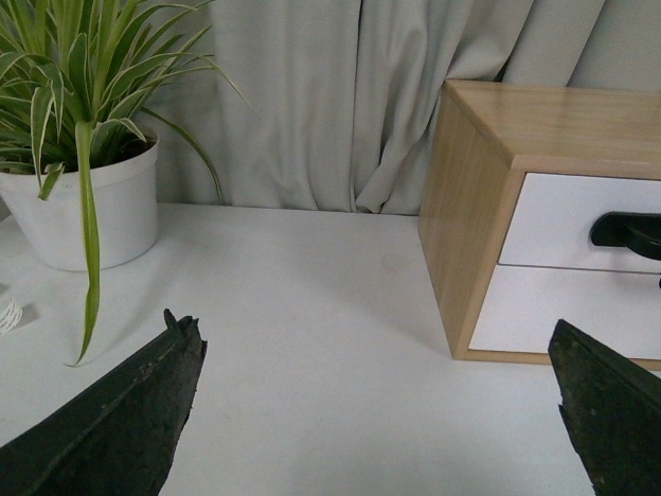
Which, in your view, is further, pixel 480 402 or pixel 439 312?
pixel 439 312

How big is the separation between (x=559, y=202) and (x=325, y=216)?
387 millimetres

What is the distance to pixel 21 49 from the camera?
1.289ft

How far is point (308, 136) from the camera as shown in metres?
0.59

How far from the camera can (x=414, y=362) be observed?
40.8cm

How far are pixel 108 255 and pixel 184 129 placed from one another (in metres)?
0.21

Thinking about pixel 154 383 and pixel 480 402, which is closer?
pixel 154 383

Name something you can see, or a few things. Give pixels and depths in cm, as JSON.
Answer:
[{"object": "handle", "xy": [636, 232], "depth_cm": 30.4}, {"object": "cabinet", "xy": [470, 195], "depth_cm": 38.6}, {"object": "white pot", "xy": [123, 211], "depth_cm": 47.6}]

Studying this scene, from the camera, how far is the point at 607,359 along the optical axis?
0.08 m

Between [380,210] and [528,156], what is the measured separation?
0.38 m

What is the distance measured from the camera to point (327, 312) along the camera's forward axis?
1.534 feet

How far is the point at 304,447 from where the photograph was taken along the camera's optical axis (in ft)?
1.08

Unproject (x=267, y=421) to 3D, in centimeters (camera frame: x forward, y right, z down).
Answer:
(34.8, -5.2, 14.4)

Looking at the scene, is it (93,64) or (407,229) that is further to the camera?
(407,229)

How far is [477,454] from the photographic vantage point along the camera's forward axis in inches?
13.03

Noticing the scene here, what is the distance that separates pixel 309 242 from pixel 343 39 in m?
0.26

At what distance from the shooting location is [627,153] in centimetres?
31.0

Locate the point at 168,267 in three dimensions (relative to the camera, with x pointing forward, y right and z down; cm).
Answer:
(51.9, -19.9, 2.4)
